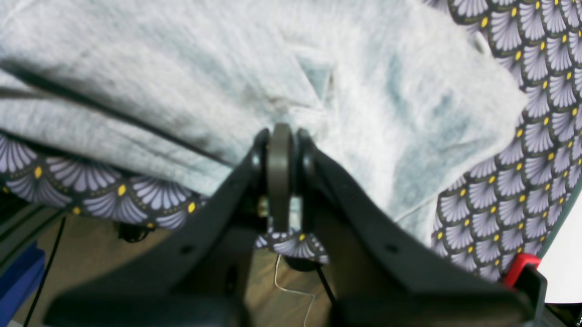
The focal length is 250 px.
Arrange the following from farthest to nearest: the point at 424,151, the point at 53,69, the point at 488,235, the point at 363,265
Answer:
the point at 488,235 → the point at 424,151 → the point at 53,69 → the point at 363,265

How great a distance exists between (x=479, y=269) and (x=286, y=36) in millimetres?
258

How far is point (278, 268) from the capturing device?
1.03 meters

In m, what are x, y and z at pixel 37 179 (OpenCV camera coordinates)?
(-0.133, 0.008, 0.129)

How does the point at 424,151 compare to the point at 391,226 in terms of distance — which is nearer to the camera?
the point at 391,226

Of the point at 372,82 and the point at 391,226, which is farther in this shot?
the point at 372,82

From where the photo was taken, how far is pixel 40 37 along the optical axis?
0.11 meters

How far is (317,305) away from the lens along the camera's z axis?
113.9 centimetres

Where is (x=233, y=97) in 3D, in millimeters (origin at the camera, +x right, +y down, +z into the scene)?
(-31, -35, 134)

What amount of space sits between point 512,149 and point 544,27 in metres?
0.09

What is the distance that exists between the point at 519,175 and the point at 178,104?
0.26m

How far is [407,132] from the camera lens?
0.490 ft

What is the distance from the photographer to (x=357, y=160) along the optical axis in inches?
6.01

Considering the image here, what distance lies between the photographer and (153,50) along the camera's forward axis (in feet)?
0.40

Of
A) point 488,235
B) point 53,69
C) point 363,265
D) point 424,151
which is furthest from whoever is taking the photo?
point 488,235

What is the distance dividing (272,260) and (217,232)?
102.3 cm

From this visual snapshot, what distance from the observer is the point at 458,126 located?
139mm

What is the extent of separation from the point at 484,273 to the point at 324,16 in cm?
26.1

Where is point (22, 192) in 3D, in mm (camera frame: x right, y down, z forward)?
(-141, 15, 129)

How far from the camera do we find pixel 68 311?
3.9 centimetres

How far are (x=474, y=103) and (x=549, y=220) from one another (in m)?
0.20

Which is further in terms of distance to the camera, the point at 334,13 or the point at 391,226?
the point at 334,13

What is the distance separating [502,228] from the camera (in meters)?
0.22
